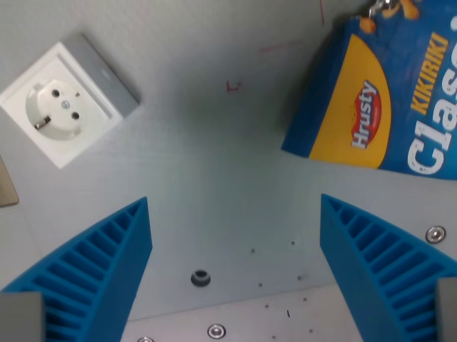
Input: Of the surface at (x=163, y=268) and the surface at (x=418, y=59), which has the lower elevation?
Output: surface at (x=163, y=268)
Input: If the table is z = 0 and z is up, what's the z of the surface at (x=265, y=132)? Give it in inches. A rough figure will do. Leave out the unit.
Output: 0
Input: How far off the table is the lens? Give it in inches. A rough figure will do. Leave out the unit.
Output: 13
